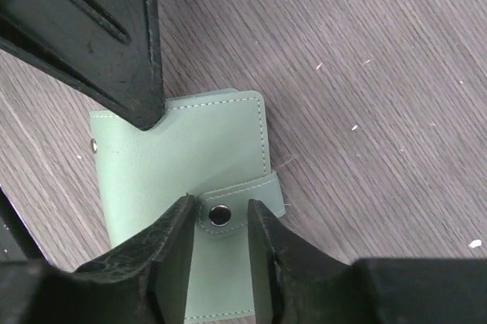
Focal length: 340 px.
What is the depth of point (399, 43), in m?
0.160
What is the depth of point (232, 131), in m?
0.147
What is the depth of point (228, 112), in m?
0.145
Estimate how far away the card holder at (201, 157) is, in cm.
15.8
